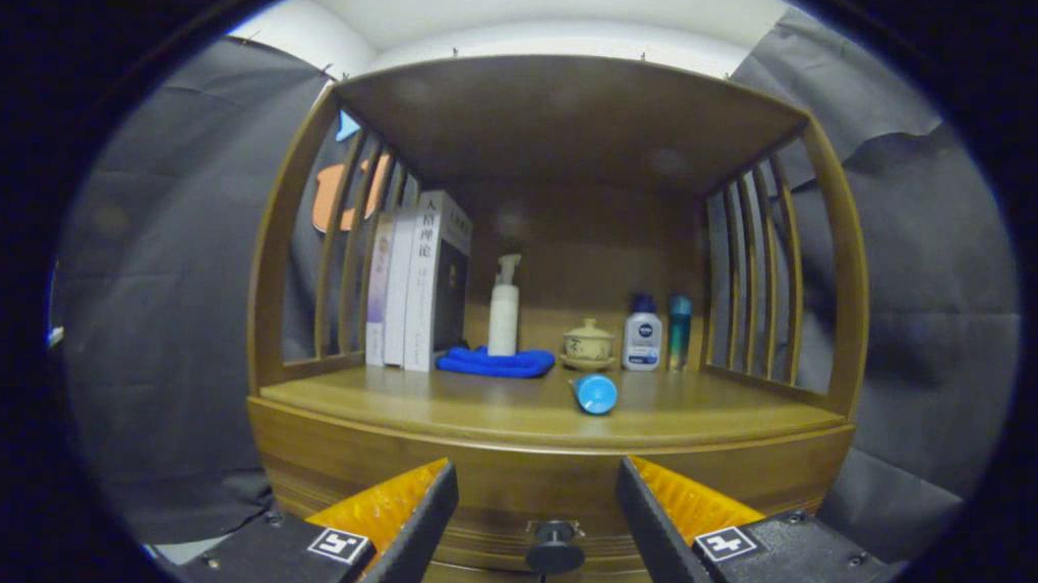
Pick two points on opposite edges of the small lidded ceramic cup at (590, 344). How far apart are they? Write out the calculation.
Real size ≈ 7.4 cm
Edge pixels: (563, 344), (613, 344)
Size in the image = 613 − 563 = 50 px
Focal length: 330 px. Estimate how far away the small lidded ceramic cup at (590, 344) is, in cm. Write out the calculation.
Depth = focal length × real size / size in the image = 330 × 7.4 / 50 = 48.8 cm
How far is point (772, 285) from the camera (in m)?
0.339
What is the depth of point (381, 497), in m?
0.099
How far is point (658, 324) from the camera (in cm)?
49.8
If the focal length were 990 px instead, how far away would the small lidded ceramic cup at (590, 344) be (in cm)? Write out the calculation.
Depth = focal length × real size / size in the image = 990 × 7.4 / 50 = 146.5 cm
